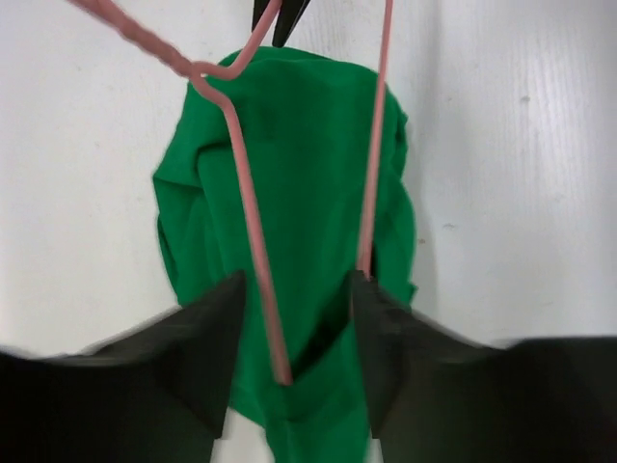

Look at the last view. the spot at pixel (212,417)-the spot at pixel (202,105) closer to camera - the spot at pixel (212,417)
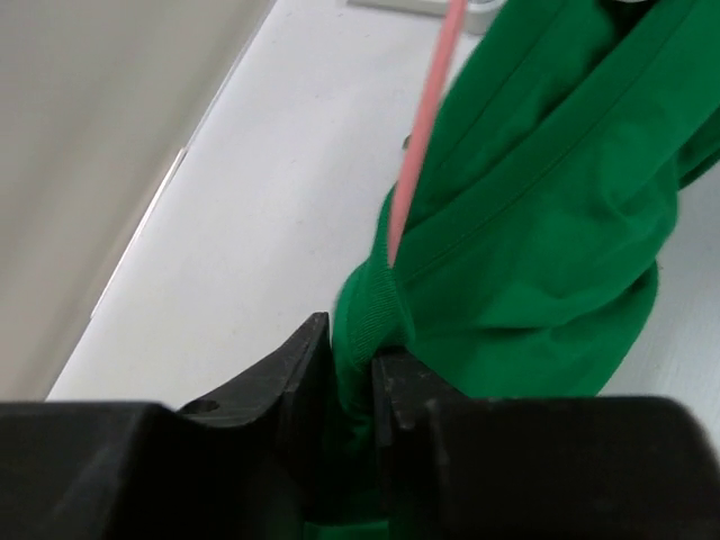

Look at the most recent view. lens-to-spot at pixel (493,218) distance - 15.2 centimetres
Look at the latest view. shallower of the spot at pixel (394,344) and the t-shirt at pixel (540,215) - the spot at pixel (394,344)
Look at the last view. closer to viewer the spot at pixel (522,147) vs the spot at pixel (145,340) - the spot at pixel (522,147)
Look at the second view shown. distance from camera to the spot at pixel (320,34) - 54.1 centimetres
